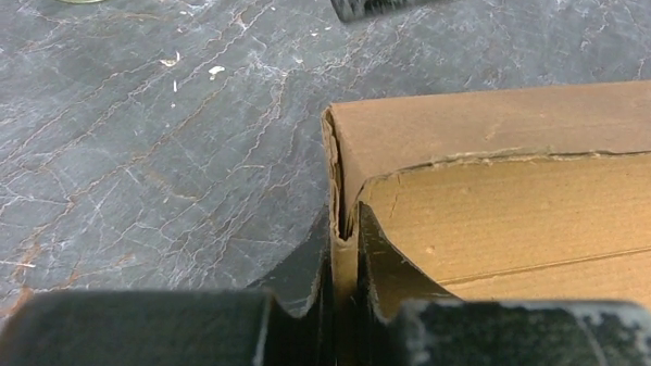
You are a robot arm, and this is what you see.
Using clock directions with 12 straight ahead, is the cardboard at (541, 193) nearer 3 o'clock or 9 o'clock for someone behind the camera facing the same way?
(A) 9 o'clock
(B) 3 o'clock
(B)
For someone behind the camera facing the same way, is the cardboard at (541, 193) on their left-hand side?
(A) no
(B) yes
(A)
